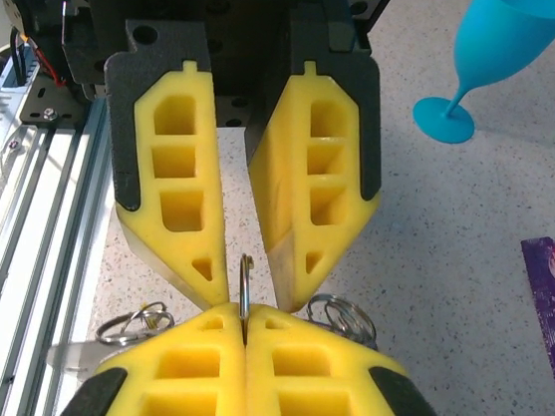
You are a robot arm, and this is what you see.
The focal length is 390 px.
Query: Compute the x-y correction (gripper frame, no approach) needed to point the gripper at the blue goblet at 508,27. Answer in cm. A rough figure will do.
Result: 23 right and 4 up
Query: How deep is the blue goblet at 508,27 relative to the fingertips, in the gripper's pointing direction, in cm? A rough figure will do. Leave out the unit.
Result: 29
